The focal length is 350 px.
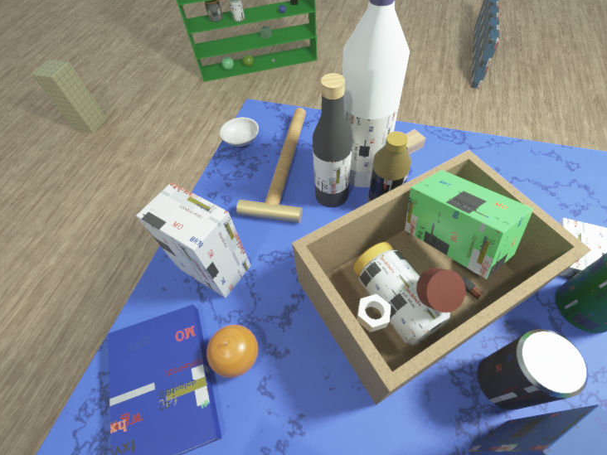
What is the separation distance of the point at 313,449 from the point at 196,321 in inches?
8.85

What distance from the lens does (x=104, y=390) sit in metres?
0.471

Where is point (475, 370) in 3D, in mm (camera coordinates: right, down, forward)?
(228, 189, 454)

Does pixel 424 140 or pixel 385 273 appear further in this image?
pixel 424 140

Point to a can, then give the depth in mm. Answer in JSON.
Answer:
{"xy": [533, 371], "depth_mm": 338}

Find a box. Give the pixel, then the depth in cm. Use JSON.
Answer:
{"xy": [466, 221], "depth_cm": 41.1}

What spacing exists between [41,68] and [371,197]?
6.120ft

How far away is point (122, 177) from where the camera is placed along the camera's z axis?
1.708 m

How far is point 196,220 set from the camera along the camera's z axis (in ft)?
1.408

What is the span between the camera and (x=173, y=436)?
41.5 centimetres

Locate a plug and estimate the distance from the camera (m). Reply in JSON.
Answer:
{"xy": [472, 288], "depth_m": 0.500}

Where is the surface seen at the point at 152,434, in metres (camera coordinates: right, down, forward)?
(-0.179, 0.248, 0.417)

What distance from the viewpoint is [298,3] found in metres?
1.965

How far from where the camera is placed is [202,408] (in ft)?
1.409

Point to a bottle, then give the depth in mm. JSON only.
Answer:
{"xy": [373, 79], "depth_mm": 449}

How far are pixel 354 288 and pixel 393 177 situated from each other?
17.9 cm

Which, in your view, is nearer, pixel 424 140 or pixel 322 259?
pixel 322 259

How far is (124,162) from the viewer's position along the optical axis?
1767 mm

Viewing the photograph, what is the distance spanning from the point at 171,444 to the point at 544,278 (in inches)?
18.70

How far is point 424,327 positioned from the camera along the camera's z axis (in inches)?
16.53
